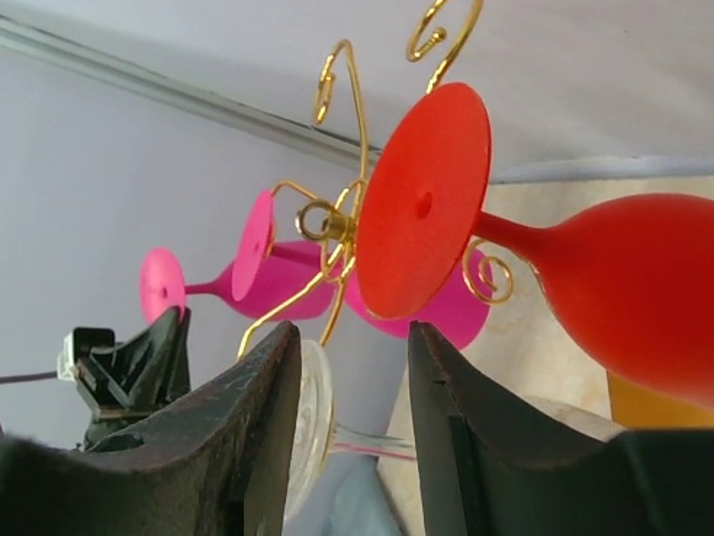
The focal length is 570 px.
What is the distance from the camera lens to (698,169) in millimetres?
474

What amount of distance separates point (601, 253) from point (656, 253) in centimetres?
1.7

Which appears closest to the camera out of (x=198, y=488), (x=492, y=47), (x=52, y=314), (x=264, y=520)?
(x=198, y=488)

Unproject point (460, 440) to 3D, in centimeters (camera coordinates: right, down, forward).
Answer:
(1.4, 2.3, 7.7)

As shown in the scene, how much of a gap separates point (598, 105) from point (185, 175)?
55.1cm

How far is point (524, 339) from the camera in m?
0.631

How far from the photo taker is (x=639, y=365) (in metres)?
0.191

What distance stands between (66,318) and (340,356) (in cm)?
39.1

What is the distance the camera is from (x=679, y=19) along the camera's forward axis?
30.4 cm

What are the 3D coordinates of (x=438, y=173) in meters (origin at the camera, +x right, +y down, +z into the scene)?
(0.025, -0.028, 0.170)

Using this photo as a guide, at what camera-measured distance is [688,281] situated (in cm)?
17.7

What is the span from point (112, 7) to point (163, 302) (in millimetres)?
308

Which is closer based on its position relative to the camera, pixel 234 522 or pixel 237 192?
pixel 234 522

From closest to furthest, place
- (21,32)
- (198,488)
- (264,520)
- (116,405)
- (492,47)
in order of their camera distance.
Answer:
(198,488), (264,520), (492,47), (116,405), (21,32)

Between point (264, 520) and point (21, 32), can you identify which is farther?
point (21, 32)

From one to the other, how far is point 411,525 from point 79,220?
0.590 metres

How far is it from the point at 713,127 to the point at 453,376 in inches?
16.56

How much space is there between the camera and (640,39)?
0.337 metres

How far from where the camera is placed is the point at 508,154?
2.204 ft

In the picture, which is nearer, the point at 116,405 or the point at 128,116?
the point at 116,405

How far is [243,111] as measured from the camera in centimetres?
78.9

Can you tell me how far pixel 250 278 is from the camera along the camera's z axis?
362 mm

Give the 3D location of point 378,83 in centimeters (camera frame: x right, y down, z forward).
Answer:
(2.1, -18.3, 55.9)
